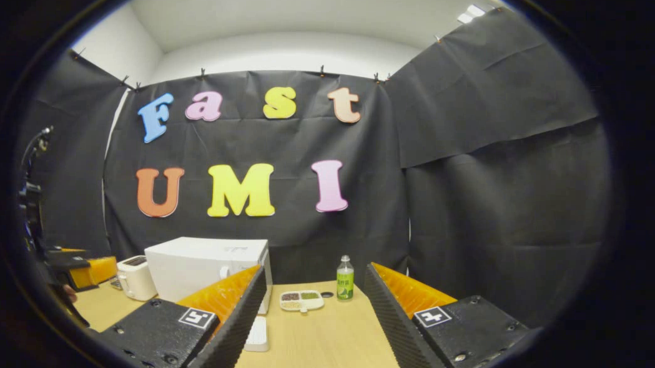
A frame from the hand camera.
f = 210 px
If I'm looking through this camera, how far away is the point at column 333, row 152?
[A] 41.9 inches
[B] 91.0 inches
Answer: A
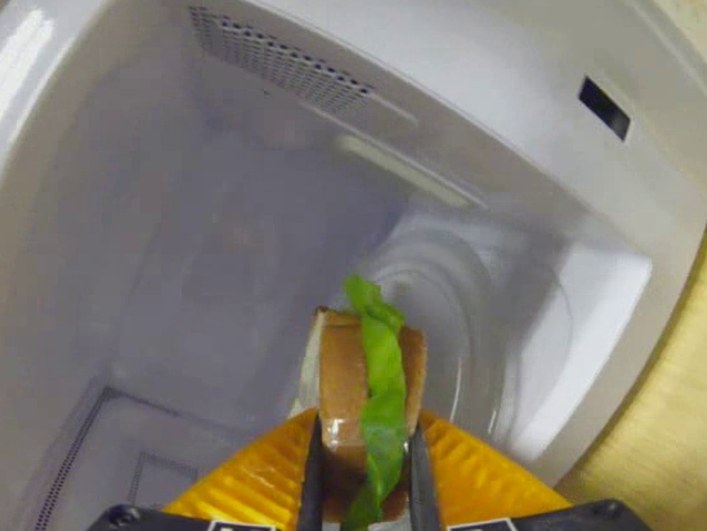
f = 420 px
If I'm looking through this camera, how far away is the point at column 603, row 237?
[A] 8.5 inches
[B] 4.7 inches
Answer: B
